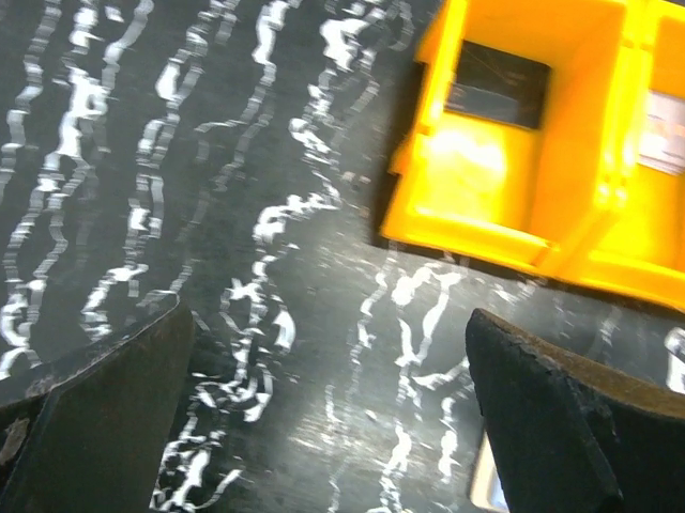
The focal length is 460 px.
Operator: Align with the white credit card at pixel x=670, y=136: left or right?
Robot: right
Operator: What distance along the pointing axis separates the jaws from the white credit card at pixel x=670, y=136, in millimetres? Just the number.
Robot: 219
